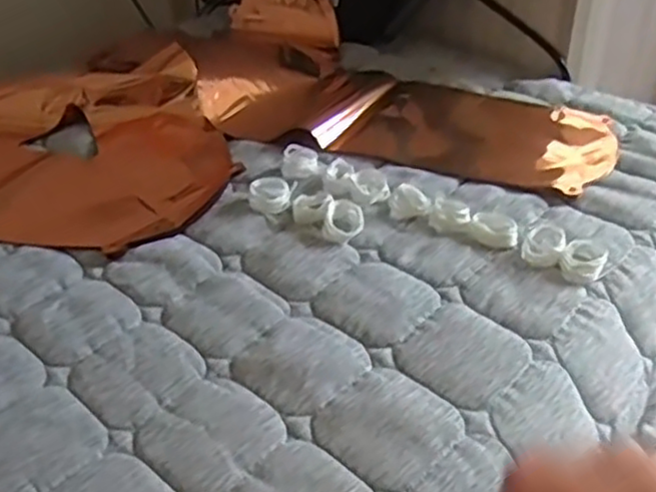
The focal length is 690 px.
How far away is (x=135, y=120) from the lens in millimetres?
594

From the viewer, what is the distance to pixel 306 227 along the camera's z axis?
0.490m

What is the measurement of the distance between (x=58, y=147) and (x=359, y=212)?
0.904 ft

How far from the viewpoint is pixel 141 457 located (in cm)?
35.6

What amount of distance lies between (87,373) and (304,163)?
0.732ft

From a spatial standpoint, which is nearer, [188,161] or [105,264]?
[105,264]

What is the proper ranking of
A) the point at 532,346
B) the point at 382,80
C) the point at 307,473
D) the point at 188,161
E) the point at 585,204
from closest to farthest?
the point at 307,473
the point at 532,346
the point at 585,204
the point at 188,161
the point at 382,80

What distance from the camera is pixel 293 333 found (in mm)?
411

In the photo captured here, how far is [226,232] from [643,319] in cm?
28.2

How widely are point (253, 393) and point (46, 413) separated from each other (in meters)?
0.114

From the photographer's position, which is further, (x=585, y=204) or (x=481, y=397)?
(x=585, y=204)

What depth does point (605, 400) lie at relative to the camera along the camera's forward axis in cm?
40.3

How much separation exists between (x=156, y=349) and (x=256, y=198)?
140 mm

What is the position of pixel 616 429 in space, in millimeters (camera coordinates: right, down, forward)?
(167, 106, 403)

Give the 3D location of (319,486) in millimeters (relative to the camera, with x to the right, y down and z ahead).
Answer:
(-4, 116, 337)

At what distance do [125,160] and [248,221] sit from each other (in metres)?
0.147

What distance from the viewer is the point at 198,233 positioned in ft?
1.606

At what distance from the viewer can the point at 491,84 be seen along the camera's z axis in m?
0.628

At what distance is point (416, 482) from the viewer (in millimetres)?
336

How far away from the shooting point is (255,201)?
49.9 centimetres

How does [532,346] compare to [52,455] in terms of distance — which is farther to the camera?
[532,346]

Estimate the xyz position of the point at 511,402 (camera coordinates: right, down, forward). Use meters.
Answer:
(0.098, 0.083, 0.370)

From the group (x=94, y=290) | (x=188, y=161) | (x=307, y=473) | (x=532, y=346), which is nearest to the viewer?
(x=307, y=473)
